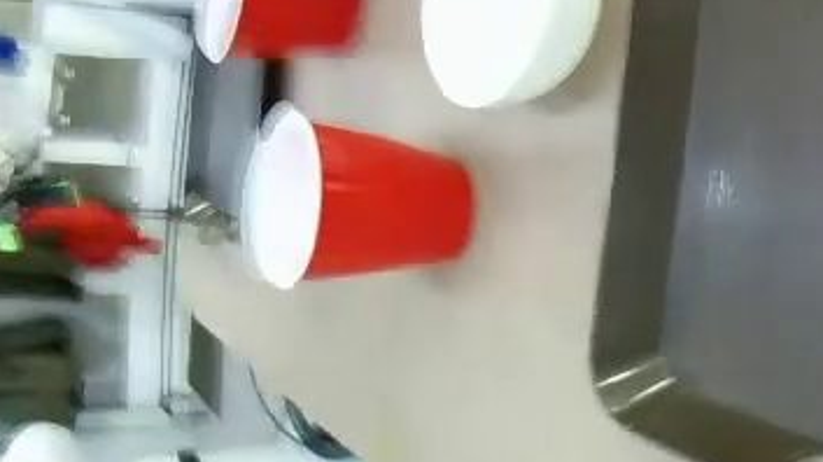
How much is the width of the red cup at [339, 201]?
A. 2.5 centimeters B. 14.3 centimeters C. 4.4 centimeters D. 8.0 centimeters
D.
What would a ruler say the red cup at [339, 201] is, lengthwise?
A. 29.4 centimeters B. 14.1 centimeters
B.
